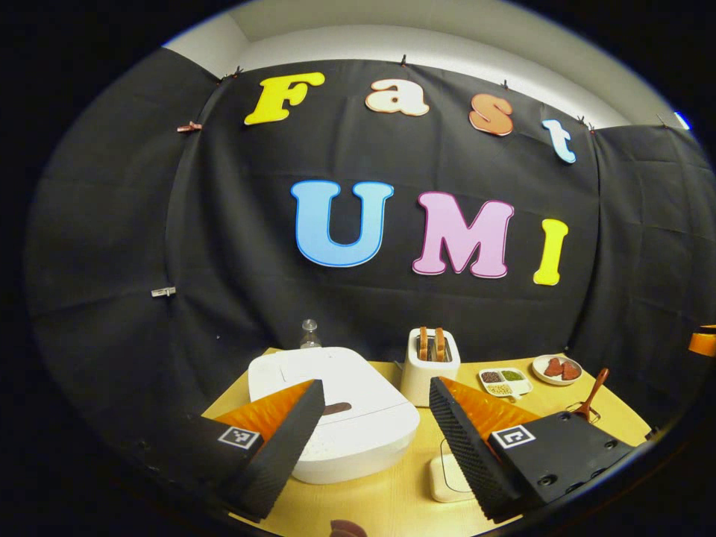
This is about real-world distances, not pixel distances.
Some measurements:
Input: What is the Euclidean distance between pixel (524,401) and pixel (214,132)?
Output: Around 149.5 cm.
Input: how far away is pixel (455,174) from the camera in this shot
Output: Around 69.1 cm.
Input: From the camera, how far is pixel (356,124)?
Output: Around 68.1 cm.
